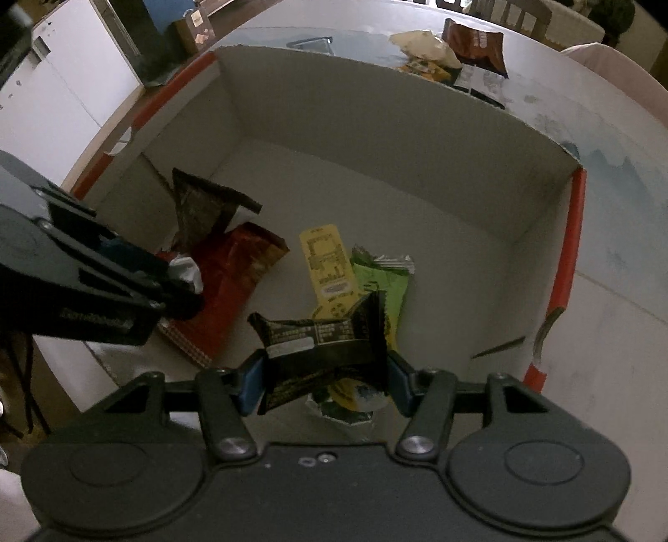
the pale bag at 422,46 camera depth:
268 millimeters
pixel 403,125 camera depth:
182 millimeters
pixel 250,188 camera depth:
259 millimeters
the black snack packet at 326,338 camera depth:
133 millimeters
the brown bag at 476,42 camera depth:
266 millimeters
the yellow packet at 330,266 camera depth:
194 millimeters
